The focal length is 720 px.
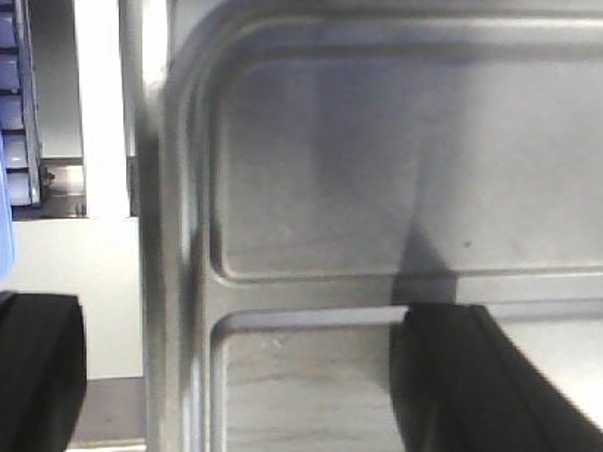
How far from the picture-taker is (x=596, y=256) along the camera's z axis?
0.419 feet

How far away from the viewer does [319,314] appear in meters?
0.123

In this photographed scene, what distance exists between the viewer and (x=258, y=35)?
0.323 feet

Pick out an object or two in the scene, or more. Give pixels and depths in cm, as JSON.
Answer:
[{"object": "silver tray", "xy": [437, 165], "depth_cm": 11.4}]

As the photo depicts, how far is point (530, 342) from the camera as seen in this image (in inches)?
5.27

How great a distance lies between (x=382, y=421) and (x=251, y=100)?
0.065 meters

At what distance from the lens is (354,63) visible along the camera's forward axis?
0.104 m

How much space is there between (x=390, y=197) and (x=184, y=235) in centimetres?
3.3

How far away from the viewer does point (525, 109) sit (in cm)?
11.3

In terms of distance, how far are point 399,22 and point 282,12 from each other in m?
0.017

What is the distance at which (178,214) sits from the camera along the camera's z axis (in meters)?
0.109

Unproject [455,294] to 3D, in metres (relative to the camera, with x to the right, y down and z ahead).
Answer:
(0.026, 0.011, 0.125)

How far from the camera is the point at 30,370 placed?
0.093 m

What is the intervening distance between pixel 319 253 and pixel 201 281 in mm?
20

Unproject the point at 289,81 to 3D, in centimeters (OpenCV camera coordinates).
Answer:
(-0.2, -2.1, 10.3)
